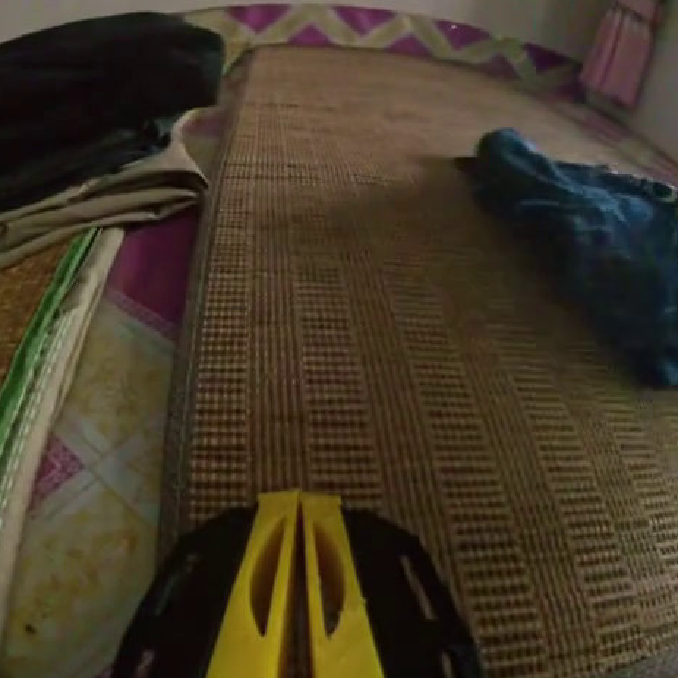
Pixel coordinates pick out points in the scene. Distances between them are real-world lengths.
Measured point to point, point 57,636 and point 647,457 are 0.456 metres apart.
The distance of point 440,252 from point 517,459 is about 0.245 metres.
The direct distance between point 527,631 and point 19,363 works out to 0.403 metres.
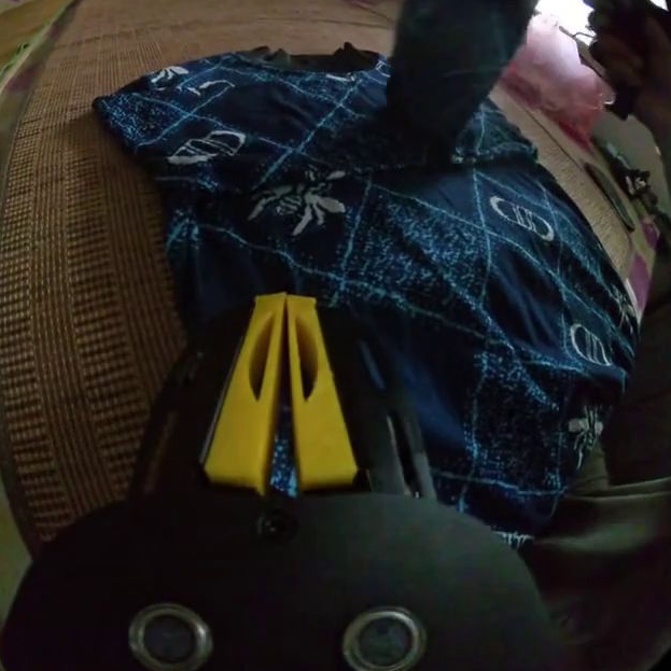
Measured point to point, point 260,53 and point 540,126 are 0.762 metres apart.
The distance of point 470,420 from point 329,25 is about 0.955 metres.
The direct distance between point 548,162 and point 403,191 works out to 0.488 metres.
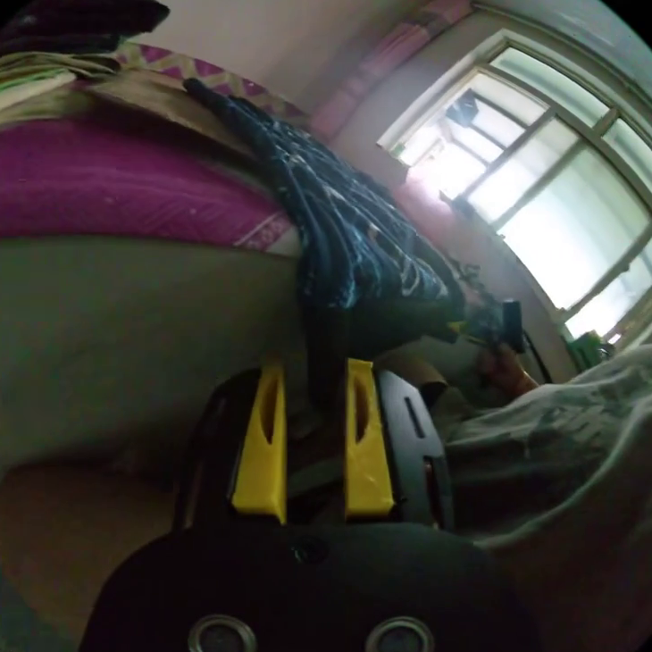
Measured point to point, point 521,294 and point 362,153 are 1.799 metres apart.
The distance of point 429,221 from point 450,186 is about 0.797 metres.
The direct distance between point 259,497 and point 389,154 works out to 2.493 metres.
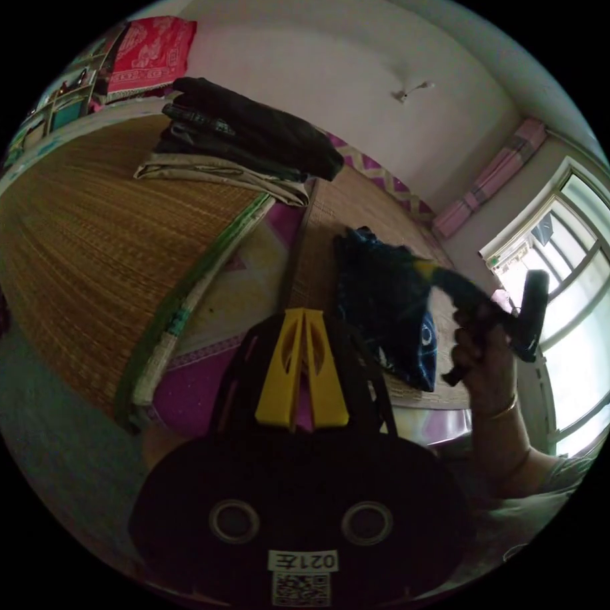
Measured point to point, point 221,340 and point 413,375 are 0.394 metres apart.
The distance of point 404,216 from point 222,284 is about 1.891 metres.
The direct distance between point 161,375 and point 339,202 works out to 0.855 metres.
